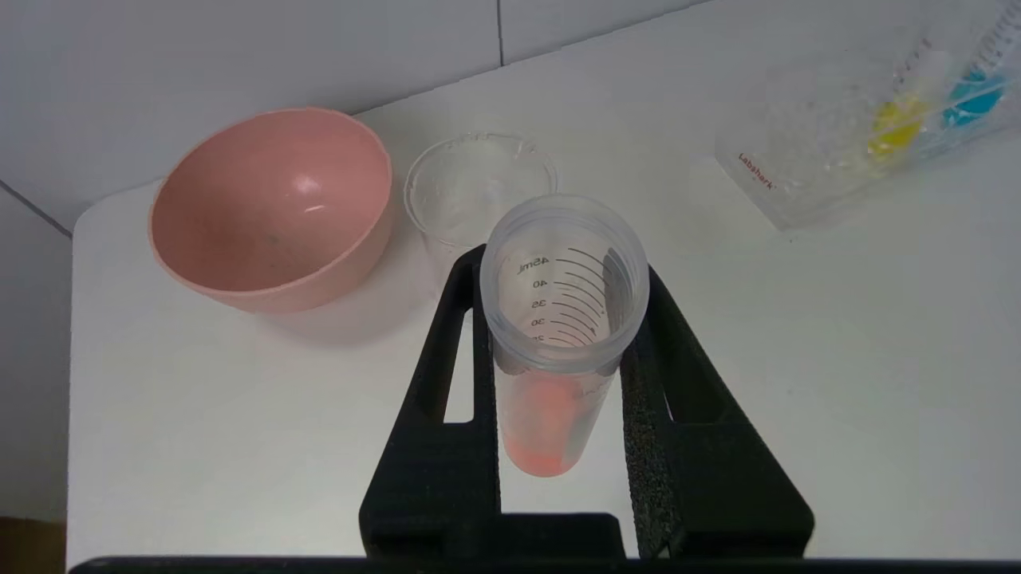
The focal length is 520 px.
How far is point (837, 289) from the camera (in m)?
0.346
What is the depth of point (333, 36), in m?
0.394
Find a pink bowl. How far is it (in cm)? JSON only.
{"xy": [271, 216], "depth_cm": 38.1}
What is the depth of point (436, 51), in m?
0.444
